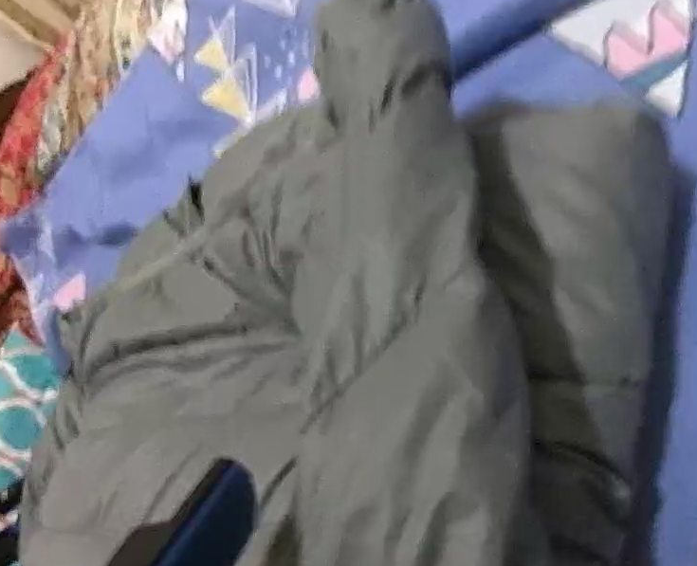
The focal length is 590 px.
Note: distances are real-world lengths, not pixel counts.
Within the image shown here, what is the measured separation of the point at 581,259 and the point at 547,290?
0.011 m

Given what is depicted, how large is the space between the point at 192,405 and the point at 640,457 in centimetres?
15.9

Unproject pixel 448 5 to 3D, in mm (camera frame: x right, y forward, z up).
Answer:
(45, 275, 144)

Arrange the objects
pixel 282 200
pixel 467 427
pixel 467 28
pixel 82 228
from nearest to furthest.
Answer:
pixel 467 427
pixel 282 200
pixel 467 28
pixel 82 228

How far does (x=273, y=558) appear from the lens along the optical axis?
0.134 metres

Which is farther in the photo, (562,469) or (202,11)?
(202,11)

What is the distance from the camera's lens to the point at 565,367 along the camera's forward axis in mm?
122

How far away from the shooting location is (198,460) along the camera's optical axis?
18.4 cm

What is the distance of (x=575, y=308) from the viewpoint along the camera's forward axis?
0.410 ft

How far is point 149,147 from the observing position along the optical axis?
0.510 meters

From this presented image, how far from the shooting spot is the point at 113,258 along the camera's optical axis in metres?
0.655

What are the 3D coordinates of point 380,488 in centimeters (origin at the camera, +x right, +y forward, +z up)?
(0.5, 10.1, -3.7)

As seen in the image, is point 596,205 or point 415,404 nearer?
point 415,404

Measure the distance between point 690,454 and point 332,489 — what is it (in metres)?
0.088

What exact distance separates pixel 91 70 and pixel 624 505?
26.92 inches

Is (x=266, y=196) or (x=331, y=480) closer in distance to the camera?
(x=331, y=480)

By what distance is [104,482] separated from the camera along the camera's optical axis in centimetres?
22.3

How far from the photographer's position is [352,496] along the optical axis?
0.339 feet

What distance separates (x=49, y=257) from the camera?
2.598 ft

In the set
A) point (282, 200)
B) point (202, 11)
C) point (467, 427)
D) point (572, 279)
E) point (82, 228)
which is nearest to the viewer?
point (467, 427)

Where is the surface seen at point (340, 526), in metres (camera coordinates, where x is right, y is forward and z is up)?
(-0.003, 0.102, -0.045)

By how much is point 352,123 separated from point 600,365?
3.41 inches

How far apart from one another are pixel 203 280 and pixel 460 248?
15.9 cm
